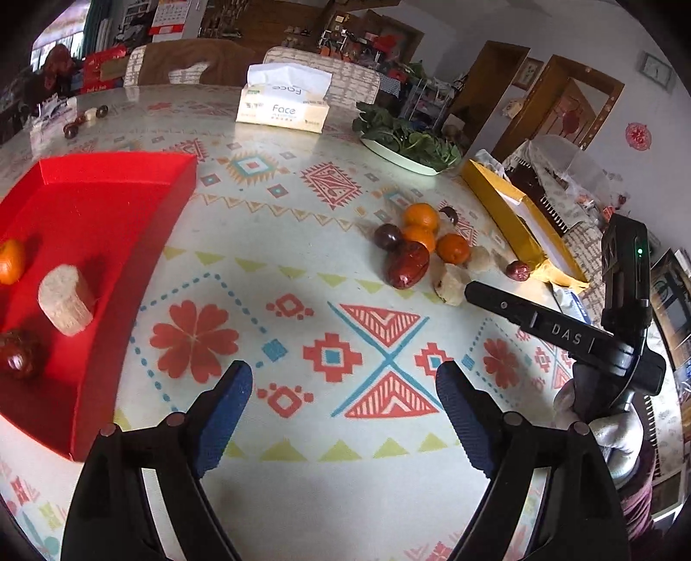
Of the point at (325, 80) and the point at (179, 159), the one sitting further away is the point at (325, 80).
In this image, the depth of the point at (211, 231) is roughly 18 cm.
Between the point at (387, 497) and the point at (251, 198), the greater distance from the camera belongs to the point at (251, 198).
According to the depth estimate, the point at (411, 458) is 13 cm from the camera.
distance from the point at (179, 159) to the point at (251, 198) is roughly 8 cm
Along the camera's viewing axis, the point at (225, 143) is 27 cm out.
